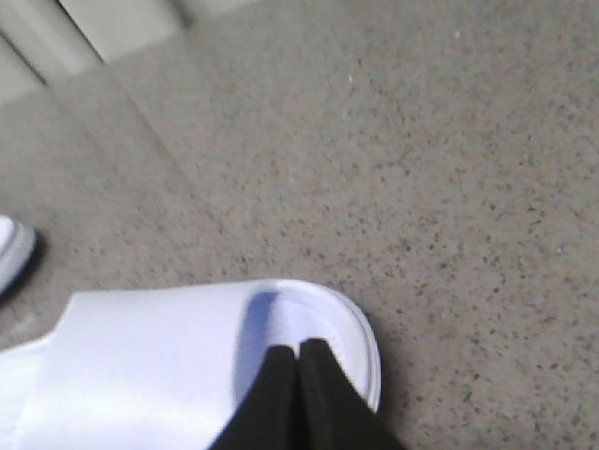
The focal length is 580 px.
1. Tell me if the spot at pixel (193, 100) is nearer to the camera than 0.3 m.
no
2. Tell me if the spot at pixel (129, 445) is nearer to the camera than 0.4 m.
yes
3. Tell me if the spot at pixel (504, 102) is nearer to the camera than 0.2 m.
no
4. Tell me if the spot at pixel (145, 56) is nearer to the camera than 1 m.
yes
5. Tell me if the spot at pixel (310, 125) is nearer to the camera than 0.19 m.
no
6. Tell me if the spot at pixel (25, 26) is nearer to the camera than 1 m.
yes
